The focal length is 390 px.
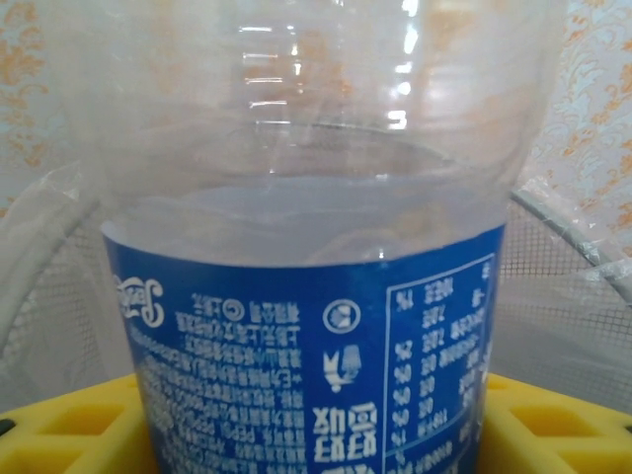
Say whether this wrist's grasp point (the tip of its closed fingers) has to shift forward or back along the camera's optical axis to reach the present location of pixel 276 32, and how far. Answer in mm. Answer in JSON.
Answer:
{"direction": "forward", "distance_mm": 96}

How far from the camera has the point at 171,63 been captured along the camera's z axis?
7.55 inches

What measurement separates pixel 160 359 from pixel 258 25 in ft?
0.585

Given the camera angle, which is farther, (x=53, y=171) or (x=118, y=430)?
(x=53, y=171)

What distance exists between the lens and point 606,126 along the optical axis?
27.5cm

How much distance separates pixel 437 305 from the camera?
5.2 cm

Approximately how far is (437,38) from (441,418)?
0.202 meters

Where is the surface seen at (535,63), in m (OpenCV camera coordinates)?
(0.132, -0.103, 0.227)

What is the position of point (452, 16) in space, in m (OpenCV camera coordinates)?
(0.072, -0.113, 0.197)

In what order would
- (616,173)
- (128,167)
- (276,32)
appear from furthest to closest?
1. (616,173)
2. (128,167)
3. (276,32)

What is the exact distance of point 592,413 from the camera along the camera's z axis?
0.219 ft

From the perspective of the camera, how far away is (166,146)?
208 mm

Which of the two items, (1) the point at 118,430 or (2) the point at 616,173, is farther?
(2) the point at 616,173

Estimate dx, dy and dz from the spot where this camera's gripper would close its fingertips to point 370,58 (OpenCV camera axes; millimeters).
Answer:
(31, -130, 113)

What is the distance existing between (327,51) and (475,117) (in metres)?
0.108

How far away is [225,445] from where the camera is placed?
0.053 m

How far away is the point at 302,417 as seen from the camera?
5.0 cm

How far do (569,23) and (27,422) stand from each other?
0.921ft

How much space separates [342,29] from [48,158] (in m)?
0.183

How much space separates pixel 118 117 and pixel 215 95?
0.175ft

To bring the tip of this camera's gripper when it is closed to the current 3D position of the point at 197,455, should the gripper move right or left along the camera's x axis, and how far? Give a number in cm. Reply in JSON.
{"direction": "left", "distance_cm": 1.7}

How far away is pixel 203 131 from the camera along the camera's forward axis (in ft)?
0.687

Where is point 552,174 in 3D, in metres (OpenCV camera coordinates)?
(0.192, -0.051, 0.307)

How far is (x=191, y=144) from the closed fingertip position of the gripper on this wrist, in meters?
0.158

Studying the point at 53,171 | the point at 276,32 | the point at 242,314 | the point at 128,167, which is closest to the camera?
the point at 242,314

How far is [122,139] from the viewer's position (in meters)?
0.210

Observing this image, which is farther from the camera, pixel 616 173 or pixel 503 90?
pixel 616 173
